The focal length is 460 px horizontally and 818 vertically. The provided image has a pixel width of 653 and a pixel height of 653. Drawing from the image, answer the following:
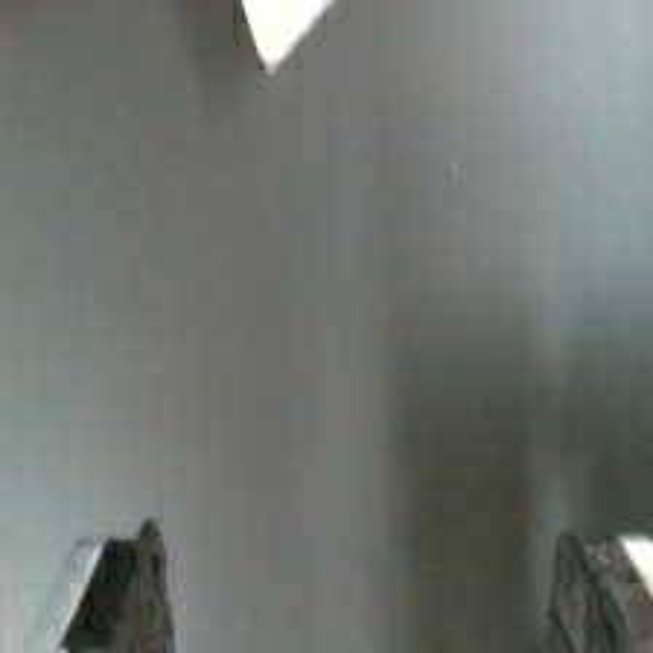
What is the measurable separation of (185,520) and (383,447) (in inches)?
2.99

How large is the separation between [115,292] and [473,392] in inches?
5.16

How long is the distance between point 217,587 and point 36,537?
0.067 meters

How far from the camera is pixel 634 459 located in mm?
180

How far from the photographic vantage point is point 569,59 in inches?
6.29

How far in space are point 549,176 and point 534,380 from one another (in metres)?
0.043

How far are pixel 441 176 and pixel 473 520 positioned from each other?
76mm

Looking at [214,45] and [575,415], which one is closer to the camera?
[214,45]

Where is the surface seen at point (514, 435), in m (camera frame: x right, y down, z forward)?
(0.070, 0.025, 0.176)

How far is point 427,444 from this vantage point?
0.175 meters

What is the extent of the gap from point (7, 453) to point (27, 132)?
65 millimetres

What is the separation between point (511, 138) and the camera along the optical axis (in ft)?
0.531

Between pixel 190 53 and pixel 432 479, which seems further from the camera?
pixel 432 479

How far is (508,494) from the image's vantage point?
0.179 metres

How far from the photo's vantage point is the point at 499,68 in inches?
6.24

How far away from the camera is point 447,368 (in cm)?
17.1

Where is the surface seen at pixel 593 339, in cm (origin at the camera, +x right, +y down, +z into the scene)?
(9.8, 0.4, 17.3)

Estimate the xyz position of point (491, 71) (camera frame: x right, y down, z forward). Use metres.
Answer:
(0.055, -0.048, 0.158)

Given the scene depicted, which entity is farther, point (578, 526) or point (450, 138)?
point (578, 526)

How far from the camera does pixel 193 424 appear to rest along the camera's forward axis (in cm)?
16.8

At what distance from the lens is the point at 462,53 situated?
6.19 inches
